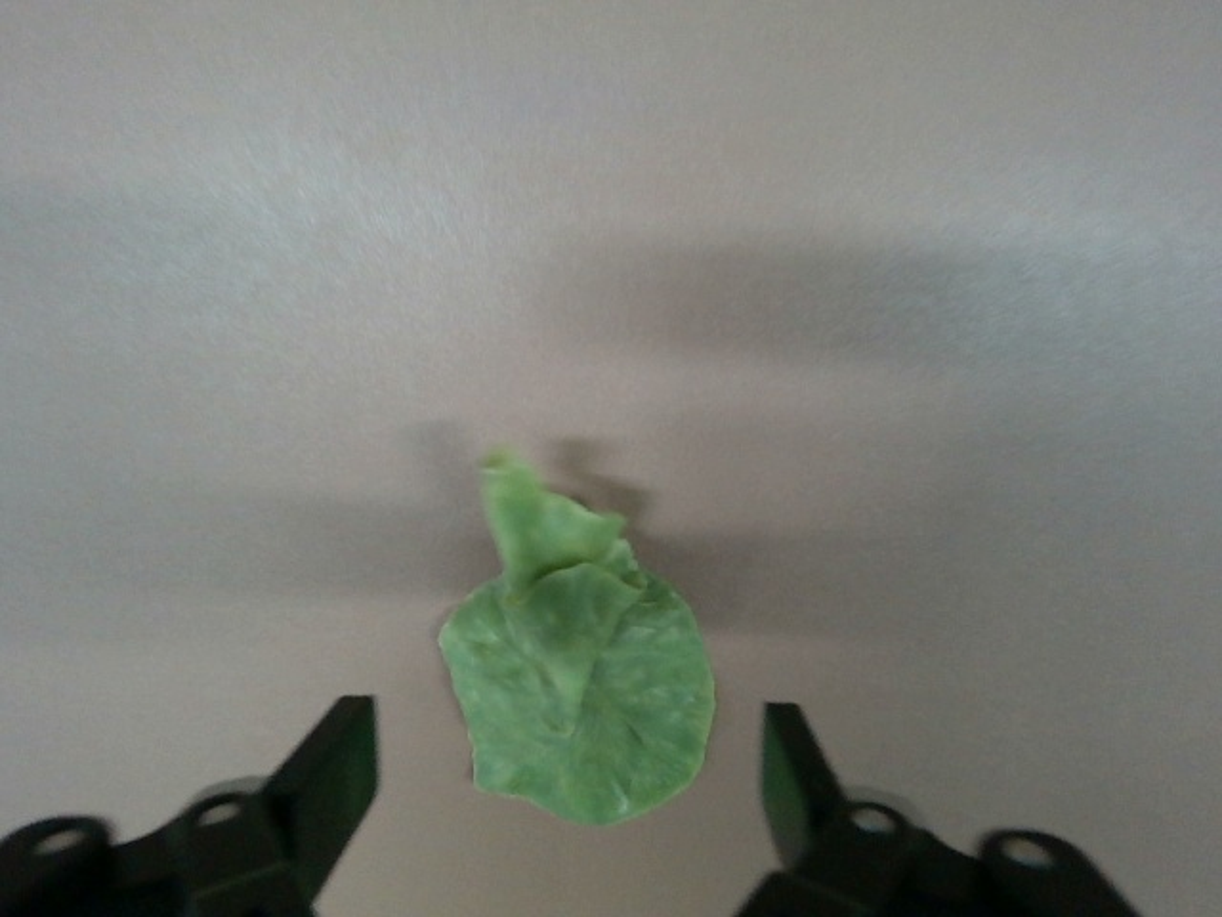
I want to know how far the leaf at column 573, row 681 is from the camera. About 245 mm.
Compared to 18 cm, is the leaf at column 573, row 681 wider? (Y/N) N
